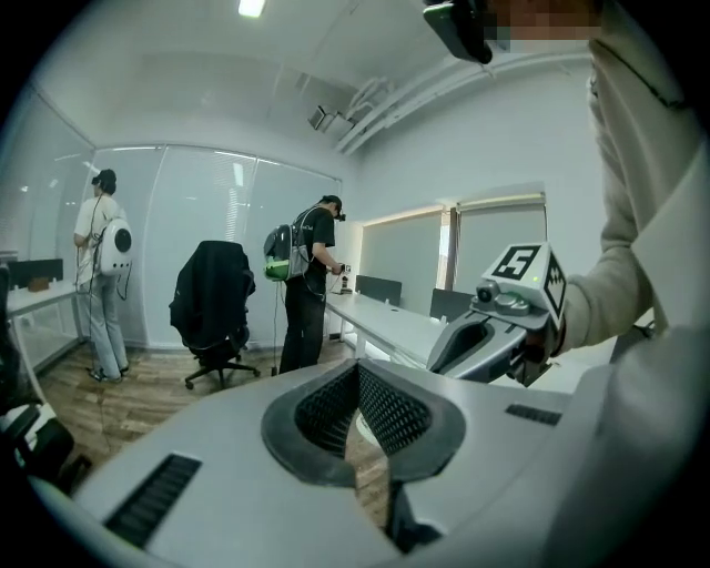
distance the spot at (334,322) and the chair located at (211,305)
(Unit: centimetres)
185.9 cm.
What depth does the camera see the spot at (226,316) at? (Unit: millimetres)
933 mm.
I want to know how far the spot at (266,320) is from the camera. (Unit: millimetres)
1970 mm.
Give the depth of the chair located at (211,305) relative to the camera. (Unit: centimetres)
82.5 cm.
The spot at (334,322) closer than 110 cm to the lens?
No.
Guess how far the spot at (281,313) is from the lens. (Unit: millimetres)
2064 mm.
